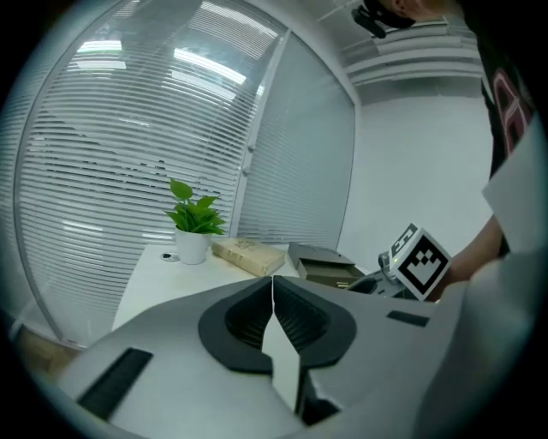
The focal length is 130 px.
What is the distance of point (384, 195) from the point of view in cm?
100.6

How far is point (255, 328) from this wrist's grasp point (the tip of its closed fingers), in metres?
0.049

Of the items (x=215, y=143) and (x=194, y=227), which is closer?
(x=194, y=227)

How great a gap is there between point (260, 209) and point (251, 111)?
464 mm

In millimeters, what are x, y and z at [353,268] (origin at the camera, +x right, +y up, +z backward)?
(311, -202, -440)

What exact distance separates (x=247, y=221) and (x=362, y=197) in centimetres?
116.9

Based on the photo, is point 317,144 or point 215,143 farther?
point 317,144

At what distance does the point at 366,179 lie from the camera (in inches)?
44.07

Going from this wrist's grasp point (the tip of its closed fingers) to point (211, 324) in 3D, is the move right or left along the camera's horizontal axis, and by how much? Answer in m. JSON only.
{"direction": "left", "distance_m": 0.036}

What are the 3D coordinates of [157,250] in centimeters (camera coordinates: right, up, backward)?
(-36.7, -10.5, -31.7)

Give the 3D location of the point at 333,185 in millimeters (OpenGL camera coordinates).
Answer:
(496, 264, -1002)

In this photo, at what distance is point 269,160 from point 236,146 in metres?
0.176

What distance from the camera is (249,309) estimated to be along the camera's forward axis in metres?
0.074

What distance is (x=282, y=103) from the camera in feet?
1.895

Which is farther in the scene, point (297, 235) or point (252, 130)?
point (297, 235)

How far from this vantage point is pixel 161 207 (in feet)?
1.176

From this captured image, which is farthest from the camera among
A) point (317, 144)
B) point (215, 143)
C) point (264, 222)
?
point (317, 144)

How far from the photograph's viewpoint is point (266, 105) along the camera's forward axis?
0.528m

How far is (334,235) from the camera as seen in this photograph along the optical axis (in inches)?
45.63

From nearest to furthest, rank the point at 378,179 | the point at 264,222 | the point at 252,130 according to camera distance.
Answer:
the point at 252,130 → the point at 264,222 → the point at 378,179

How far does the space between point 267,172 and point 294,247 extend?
374 mm

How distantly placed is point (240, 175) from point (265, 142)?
0.725 ft

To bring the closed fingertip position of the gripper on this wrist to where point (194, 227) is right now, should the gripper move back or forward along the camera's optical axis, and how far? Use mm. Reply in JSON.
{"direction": "forward", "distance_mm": 210}

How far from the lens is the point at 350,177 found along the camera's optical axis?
1.203 meters

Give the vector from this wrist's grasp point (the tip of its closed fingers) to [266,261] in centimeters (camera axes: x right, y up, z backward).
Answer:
(-2.8, -7.3, -24.3)

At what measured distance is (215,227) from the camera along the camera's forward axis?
13.33 inches

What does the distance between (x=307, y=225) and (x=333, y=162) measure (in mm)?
575
